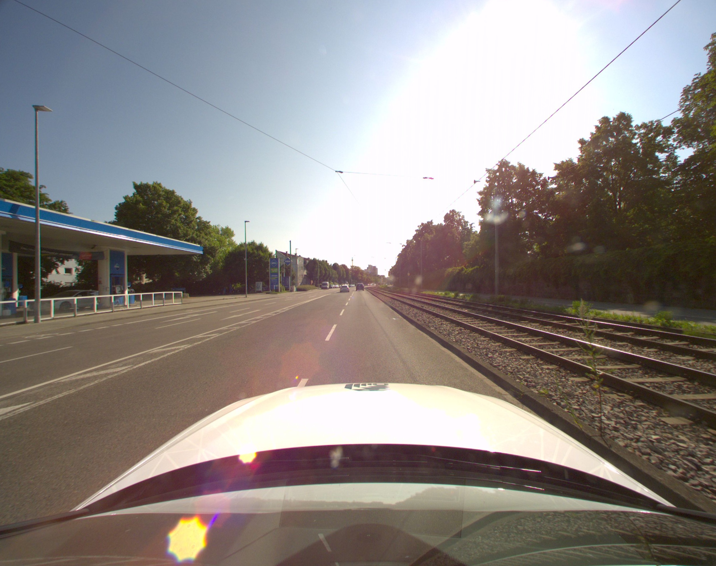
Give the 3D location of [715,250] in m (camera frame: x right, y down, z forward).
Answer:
(14.04, -1.20, 10.67)

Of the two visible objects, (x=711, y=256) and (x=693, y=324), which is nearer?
(x=693, y=324)

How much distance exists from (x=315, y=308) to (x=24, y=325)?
1317cm

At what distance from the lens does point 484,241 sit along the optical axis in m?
29.0

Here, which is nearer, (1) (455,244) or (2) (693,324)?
(2) (693,324)

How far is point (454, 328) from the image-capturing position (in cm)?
873

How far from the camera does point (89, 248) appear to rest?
21.4 metres

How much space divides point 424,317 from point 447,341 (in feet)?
15.6

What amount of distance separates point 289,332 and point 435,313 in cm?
731

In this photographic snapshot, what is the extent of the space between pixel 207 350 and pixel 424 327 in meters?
6.19

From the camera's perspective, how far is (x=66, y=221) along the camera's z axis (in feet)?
47.2

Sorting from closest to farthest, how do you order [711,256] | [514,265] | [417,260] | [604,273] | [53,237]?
[711,256] → [604,273] → [53,237] → [514,265] → [417,260]

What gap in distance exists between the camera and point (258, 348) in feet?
21.3

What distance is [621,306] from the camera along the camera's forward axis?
1328cm

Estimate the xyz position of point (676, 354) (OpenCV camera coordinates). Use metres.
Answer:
(6.47, 1.49, 5.54)

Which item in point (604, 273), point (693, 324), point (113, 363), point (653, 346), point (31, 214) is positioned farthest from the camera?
point (604, 273)

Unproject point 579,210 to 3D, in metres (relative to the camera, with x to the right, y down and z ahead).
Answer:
(19.04, -6.16, 23.52)

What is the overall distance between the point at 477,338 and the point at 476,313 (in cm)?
662

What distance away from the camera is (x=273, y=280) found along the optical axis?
174ft

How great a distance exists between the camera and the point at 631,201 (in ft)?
70.5

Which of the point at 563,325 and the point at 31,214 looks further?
the point at 31,214

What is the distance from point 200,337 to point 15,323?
11692 millimetres

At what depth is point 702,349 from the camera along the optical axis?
5971 millimetres
